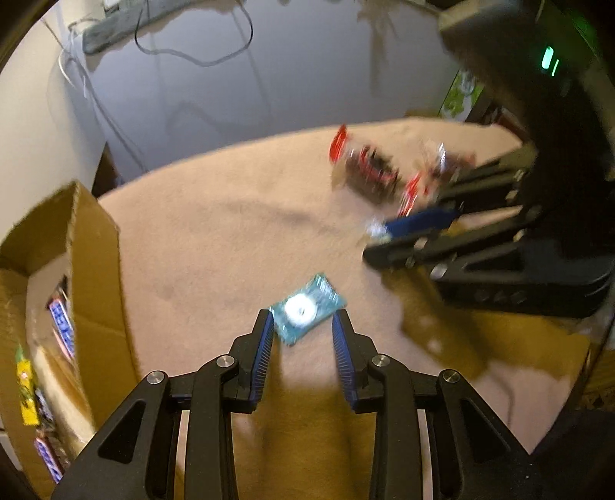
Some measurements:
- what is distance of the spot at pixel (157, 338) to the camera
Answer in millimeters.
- Approx. 122 mm
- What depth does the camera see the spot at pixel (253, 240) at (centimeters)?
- Approx. 15.2 cm
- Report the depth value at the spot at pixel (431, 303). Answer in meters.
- Approx. 0.141 m
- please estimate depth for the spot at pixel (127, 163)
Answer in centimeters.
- Approx. 49.1 cm
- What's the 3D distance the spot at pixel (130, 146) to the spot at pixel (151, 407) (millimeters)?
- Approx. 673 mm
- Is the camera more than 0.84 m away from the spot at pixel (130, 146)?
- Nope
